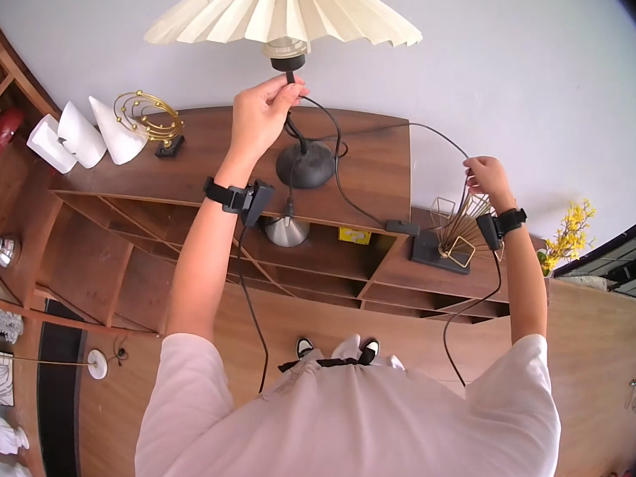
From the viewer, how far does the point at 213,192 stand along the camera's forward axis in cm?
33.0

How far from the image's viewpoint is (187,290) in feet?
1.007

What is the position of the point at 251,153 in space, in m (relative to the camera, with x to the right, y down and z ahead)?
(-0.085, -0.110, 0.320)

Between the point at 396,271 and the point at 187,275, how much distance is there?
2.093 feet

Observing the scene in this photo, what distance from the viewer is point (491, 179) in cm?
41.6

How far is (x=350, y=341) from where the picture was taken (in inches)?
23.05

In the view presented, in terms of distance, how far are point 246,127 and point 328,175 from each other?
207 mm

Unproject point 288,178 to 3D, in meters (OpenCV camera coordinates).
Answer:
(-0.054, -0.111, 0.477)

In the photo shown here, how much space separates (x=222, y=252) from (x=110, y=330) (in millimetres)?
1971

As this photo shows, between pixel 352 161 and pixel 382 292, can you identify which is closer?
pixel 352 161

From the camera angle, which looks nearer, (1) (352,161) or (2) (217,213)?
(2) (217,213)

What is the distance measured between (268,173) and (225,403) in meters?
0.393

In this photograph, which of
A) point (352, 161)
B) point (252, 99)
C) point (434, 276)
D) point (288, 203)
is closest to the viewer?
point (252, 99)

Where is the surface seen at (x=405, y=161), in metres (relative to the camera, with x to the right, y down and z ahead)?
(0.177, -0.154, 0.497)

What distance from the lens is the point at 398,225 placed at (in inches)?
16.58

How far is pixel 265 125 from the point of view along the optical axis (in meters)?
0.310

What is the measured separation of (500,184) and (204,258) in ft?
1.664

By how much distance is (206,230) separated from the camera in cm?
32.0

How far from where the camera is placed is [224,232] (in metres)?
0.341

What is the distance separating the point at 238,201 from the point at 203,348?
0.649 feet

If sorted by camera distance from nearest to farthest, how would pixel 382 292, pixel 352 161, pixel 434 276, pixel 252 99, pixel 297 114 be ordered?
pixel 252 99 → pixel 352 161 → pixel 297 114 → pixel 434 276 → pixel 382 292

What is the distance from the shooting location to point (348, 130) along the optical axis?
1.749ft

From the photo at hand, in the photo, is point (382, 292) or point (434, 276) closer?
point (434, 276)
